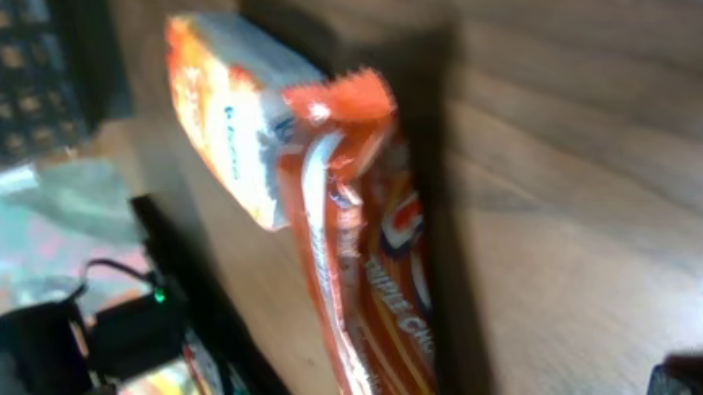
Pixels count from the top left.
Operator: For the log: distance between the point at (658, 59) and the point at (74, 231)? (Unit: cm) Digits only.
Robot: 101.4
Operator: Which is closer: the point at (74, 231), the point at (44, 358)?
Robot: point at (44, 358)
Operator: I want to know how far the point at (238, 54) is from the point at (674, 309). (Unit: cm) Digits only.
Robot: 13.3
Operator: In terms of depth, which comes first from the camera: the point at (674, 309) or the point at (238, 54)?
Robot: point at (674, 309)
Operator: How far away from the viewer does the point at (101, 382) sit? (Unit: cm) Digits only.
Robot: 41.2
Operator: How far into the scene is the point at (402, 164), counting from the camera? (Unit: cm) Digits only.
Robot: 12.2
